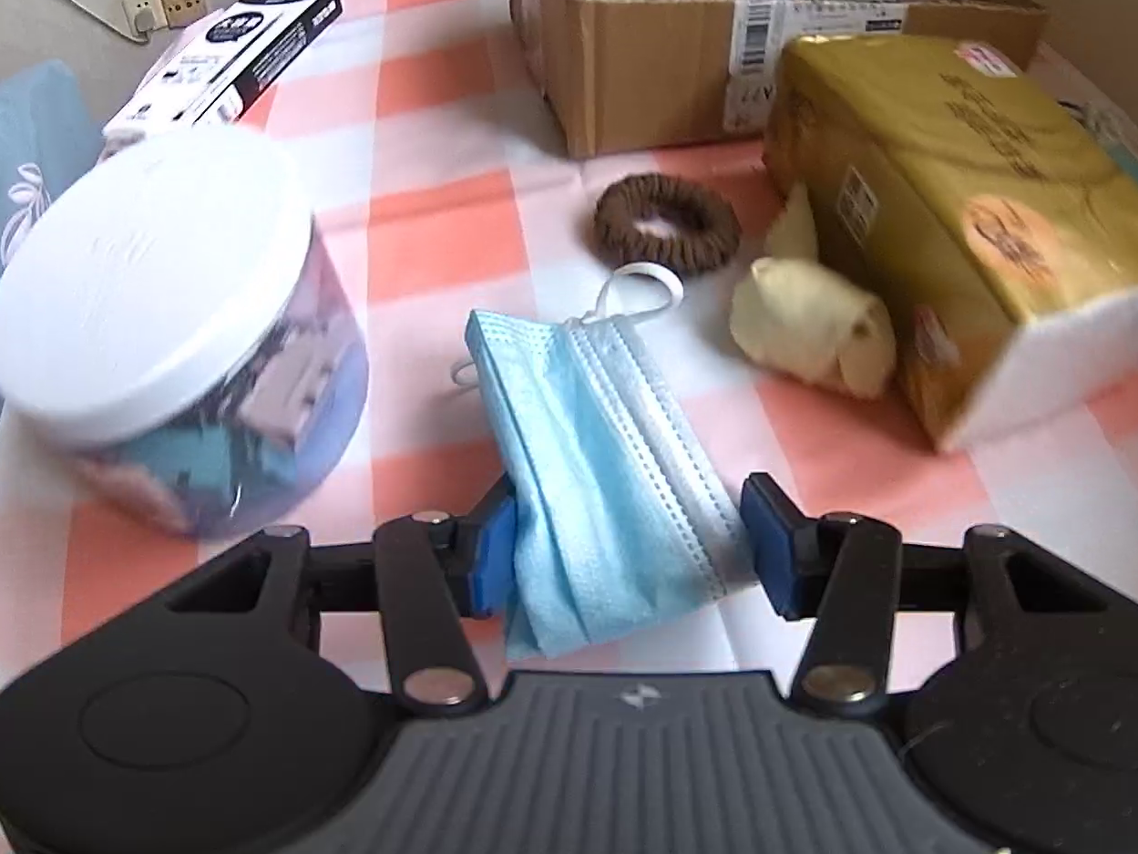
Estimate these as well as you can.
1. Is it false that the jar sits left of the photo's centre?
no
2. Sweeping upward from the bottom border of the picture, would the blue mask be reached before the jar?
yes
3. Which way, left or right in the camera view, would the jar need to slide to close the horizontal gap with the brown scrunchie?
right
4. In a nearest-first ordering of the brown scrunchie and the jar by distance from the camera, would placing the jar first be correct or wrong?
correct
